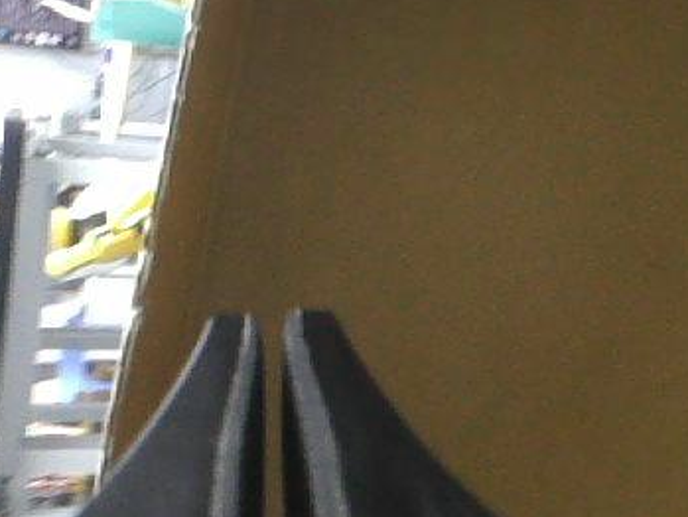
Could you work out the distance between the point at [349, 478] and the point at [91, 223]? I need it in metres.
roughly 3.5 m
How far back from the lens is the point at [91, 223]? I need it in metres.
roughly 3.5 m
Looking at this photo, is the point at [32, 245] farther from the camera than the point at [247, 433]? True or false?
true
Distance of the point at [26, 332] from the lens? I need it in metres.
roughly 2.1 m
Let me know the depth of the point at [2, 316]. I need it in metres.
roughly 2.0 m
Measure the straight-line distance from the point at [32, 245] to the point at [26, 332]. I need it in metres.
roughly 0.2 m
